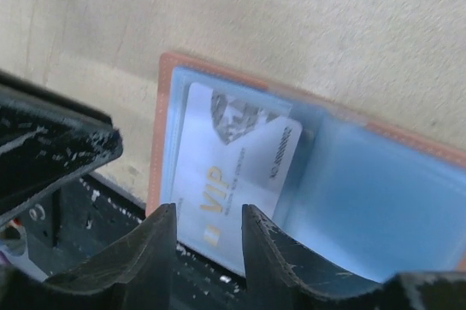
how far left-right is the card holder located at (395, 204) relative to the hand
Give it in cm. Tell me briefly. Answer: Close to 7.0 cm right.
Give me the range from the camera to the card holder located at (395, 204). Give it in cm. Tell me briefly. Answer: Approximately 13.7 cm.
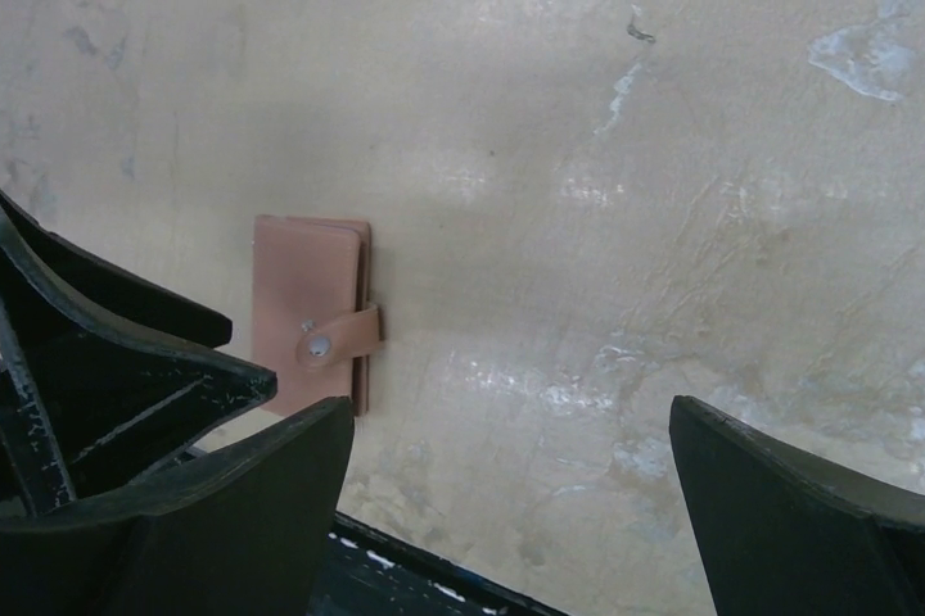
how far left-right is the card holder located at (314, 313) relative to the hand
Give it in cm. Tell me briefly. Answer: Close to 9.9 cm left.
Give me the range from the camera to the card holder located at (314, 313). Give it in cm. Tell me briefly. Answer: Approximately 28.0 cm.
